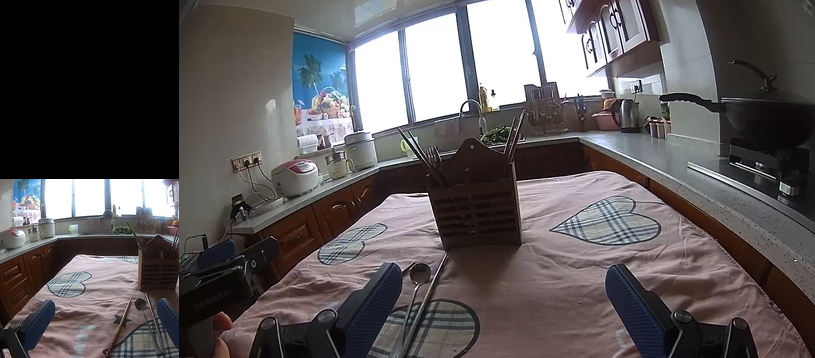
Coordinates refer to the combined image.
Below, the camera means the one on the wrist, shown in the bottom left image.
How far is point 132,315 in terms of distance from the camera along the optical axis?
28.1 cm

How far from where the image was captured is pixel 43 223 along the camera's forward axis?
65.04 inches

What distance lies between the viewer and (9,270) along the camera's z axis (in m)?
0.882

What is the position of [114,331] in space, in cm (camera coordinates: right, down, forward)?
(5.2, 14.0, 24.4)

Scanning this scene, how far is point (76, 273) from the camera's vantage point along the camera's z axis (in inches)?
22.08

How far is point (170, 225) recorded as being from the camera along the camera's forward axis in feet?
5.224

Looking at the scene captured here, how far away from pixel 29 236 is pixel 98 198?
1394 mm

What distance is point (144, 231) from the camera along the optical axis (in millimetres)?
1680

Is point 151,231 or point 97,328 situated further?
point 151,231

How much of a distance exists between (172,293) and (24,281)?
116.8 cm

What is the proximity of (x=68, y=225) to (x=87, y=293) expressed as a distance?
1.958m

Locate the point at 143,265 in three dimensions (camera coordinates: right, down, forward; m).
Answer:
(0.168, -0.007, 0.360)

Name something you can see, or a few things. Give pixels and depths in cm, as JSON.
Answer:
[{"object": "pink cloth", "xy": [91, 293], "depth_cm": 39.9}]

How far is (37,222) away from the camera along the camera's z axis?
216.4 centimetres

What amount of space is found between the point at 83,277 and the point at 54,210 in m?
2.253

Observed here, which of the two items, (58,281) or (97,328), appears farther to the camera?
(58,281)

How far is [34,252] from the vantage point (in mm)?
1216

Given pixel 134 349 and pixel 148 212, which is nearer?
pixel 134 349
